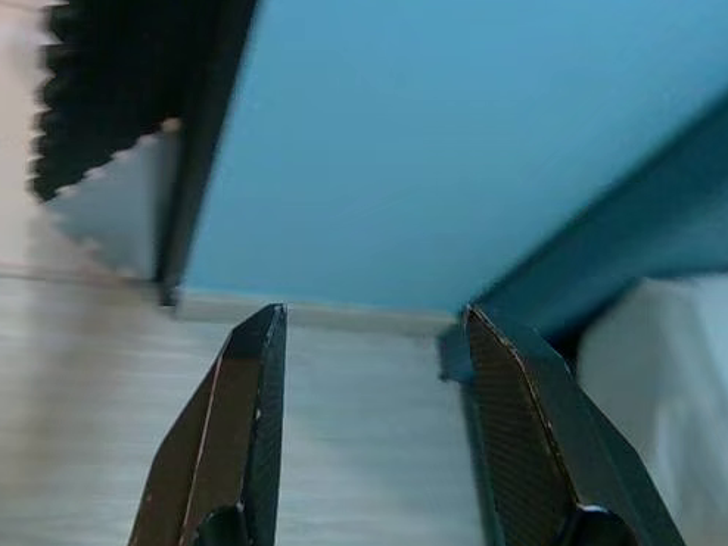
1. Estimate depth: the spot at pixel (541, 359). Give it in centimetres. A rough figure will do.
Roughly 9 centimetres.
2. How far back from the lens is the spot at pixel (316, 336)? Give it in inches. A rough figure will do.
Roughly 36 inches.
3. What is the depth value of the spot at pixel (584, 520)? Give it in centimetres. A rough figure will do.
Roughly 7 centimetres.
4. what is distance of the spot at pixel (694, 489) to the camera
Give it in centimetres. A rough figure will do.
Roughly 58 centimetres.
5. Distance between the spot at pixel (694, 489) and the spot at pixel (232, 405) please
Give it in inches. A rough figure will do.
Roughly 25 inches.
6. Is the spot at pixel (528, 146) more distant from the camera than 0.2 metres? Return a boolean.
True
